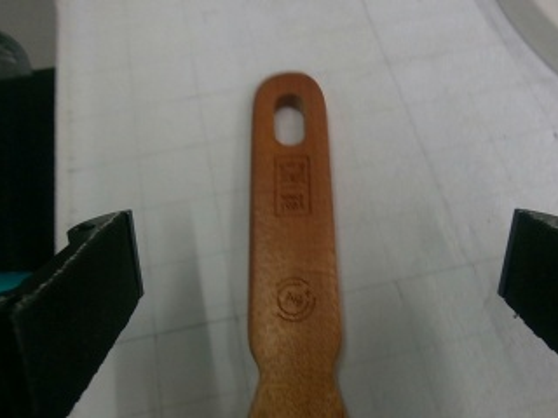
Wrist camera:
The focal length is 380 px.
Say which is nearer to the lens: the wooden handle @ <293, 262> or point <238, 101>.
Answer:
the wooden handle @ <293, 262>
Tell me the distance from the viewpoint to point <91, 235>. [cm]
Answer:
7.4 cm
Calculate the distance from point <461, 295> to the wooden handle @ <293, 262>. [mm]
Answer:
49 mm
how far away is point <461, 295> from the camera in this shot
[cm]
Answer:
10.9 cm
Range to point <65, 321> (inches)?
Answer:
2.5 in
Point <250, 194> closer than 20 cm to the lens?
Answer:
yes
